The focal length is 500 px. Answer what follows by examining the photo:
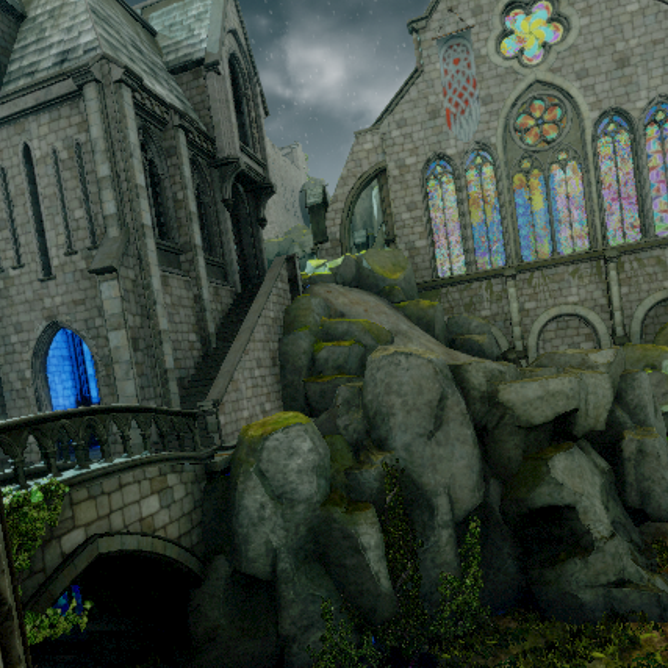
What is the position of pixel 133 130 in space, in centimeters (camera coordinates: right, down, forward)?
(-651, -646, 1709)

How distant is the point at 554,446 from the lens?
1483 cm

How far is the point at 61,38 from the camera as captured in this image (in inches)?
722

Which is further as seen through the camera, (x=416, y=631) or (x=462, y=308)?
(x=462, y=308)

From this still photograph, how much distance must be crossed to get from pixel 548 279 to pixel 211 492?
21950 millimetres

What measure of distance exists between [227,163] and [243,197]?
3369mm

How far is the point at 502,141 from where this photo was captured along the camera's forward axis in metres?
28.6

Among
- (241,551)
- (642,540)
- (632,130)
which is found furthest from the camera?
(632,130)

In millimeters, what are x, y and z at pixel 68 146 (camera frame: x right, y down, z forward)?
(-8934, -6161, 17581)

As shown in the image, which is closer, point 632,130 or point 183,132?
point 183,132

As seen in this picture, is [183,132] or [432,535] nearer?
[432,535]

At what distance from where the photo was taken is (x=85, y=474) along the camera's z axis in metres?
9.01

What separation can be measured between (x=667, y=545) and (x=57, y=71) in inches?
958

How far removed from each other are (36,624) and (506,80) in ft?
102

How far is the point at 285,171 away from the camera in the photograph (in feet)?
213

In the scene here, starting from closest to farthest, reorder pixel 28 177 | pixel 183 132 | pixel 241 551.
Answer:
pixel 241 551 → pixel 28 177 → pixel 183 132

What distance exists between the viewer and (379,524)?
12.6m

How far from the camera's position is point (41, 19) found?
19386mm

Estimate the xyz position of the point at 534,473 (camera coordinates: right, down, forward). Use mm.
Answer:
(5653, 3989, 13821)

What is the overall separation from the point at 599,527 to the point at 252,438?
961 centimetres

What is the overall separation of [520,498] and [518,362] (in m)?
13.7

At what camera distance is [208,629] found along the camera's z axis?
458 inches

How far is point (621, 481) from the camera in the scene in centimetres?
1557
